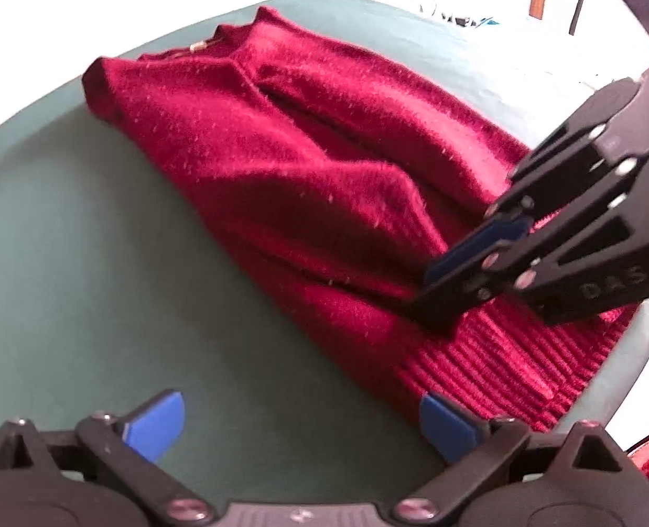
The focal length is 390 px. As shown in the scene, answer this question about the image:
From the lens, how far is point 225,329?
0.202 meters

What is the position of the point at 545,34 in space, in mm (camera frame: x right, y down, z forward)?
(629, -659, 847)

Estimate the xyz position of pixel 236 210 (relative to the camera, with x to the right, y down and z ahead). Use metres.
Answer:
(-0.050, -0.031, 0.222)

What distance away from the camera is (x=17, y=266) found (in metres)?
0.251

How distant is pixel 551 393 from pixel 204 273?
201 millimetres

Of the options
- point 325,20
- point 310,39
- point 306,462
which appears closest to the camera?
point 306,462

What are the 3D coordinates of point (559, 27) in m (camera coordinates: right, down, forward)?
(0.910, -0.931, 1.119)

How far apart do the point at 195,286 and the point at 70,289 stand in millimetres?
98

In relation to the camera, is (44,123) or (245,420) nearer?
(245,420)

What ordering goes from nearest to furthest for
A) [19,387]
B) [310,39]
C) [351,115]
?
[19,387] → [351,115] → [310,39]

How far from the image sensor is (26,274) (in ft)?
0.801

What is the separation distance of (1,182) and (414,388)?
0.484 metres

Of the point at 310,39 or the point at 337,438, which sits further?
the point at 310,39

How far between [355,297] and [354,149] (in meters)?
0.132

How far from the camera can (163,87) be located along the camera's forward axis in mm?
344

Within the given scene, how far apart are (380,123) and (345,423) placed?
0.676 ft

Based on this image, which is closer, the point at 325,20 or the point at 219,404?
the point at 219,404

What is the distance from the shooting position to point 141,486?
0.193 ft

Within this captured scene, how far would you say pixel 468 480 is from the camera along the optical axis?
6.6 centimetres

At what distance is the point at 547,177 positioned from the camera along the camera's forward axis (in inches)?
5.43

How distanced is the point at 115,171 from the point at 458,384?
317 mm

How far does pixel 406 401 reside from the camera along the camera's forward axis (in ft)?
0.533

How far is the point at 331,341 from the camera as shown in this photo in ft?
0.592
